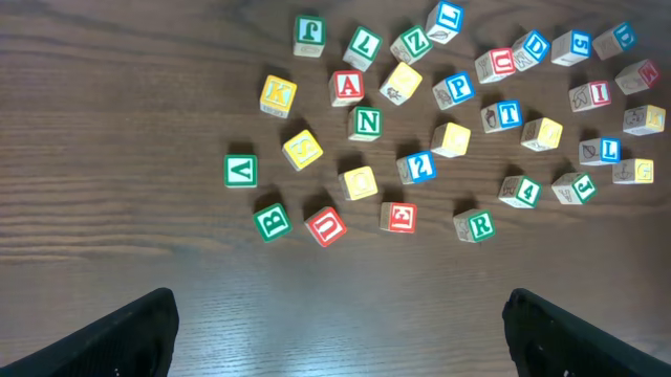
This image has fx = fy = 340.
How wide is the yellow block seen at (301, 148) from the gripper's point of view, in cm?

roughly 3.3 centimetres

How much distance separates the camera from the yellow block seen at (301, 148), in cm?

roughly 34.0 centimetres

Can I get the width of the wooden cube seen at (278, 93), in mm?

roughly 30 millimetres

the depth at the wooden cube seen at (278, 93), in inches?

roughly 13.3 inches

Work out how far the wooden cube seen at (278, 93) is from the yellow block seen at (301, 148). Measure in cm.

roughly 5.8 centimetres

